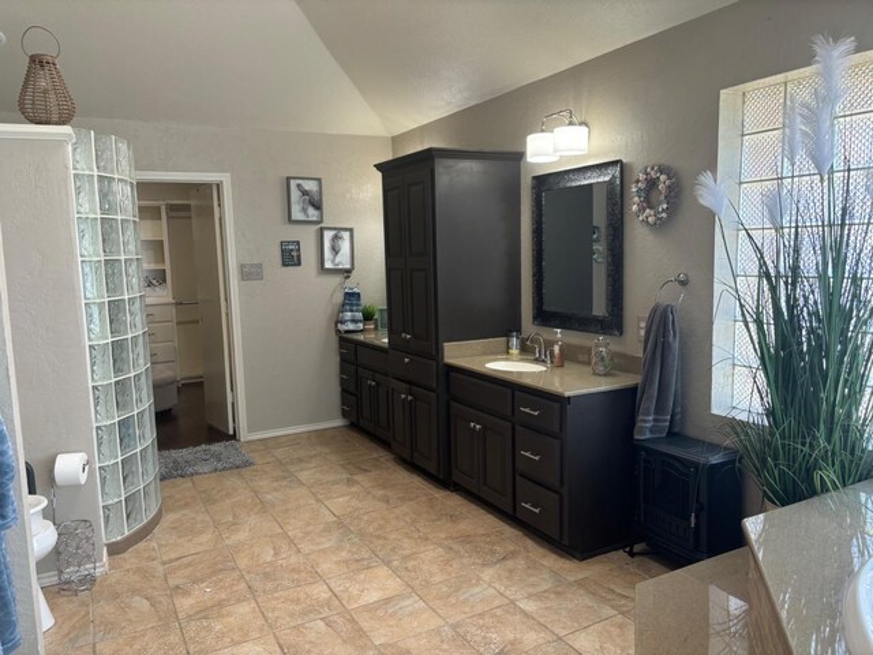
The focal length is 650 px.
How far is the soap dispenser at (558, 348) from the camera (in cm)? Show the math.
Edges: (555, 329), (558, 367)
Real span ≈ 22.3 cm
Span in the image = √((558 - 555)² + (367 - 329)²) = 38 px
Depth = focal length · real span / span in the image = 650 · 22.3 / 38 = 381.4 cm
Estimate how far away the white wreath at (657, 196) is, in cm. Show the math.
Edges: (654, 164), (654, 227)
Real span ≈ 30.9 cm
Span in the image = 227 - 164 = 63 px
Depth = focal length · real span / span in the image = 650 · 30.9 / 63 = 318.8 cm
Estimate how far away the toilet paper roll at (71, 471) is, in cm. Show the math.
Edges: (53, 469), (89, 469)
Real span ≈ 16.5 cm
Span in the image = 89 - 53 = 36 px
Depth = focal length · real span / span in the image = 650 · 16.5 / 36 = 297.9 cm
